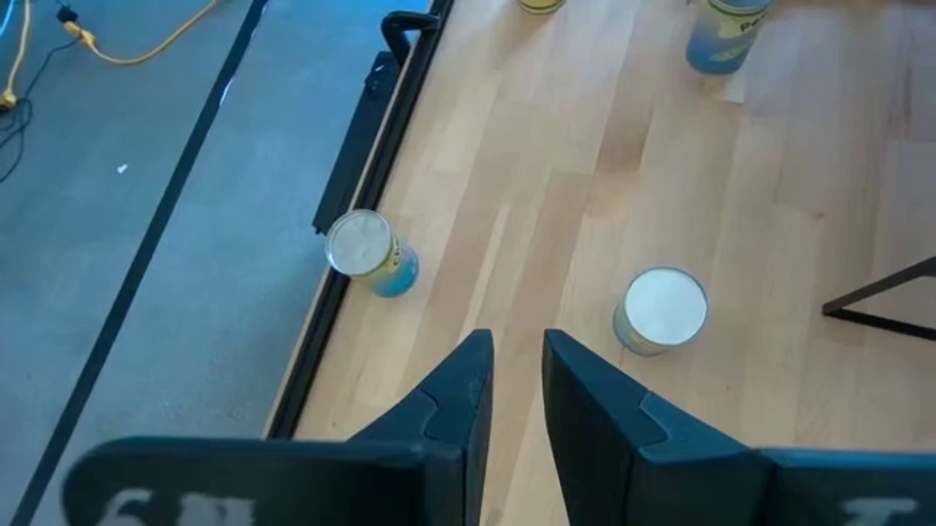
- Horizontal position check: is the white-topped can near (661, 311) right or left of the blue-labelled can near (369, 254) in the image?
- Right.
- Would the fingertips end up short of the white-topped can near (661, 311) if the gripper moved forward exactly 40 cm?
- No.
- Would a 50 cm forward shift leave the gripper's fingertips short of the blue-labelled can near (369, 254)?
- No.
